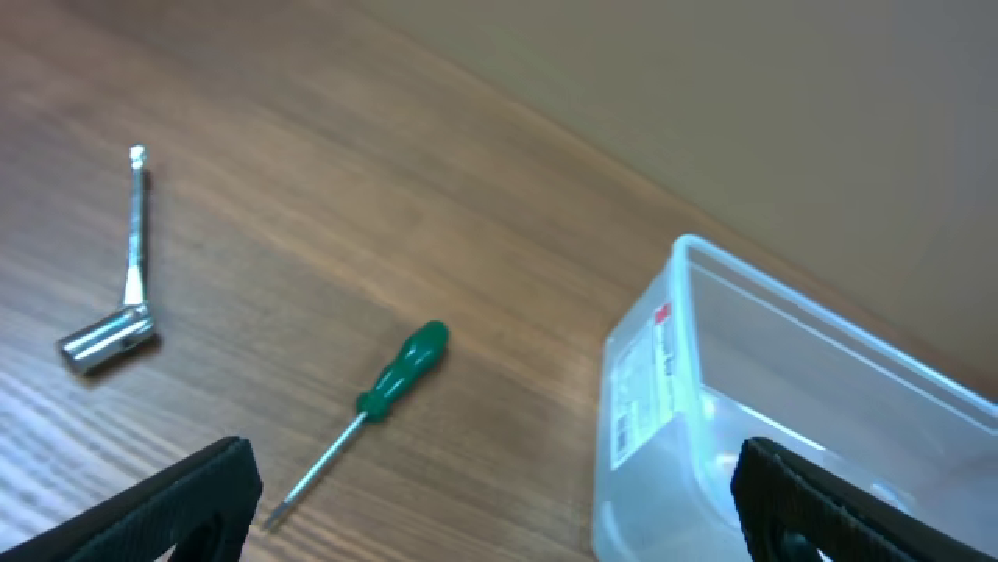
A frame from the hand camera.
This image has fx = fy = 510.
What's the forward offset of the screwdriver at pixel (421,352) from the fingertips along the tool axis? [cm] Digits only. 16.4
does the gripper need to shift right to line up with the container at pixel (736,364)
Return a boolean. True
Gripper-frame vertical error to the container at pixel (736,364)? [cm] down: 14.6
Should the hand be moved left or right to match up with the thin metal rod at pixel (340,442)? left
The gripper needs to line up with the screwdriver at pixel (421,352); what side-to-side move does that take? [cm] left: 4.3
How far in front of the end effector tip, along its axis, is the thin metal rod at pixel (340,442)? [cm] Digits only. 10.8
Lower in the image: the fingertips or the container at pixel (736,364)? The fingertips
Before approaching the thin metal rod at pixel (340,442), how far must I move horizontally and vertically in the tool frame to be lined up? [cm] left: 7.4 / down: 9.9
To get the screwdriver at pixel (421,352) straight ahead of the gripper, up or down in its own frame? down
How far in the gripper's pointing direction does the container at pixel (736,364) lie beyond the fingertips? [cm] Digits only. 23.8
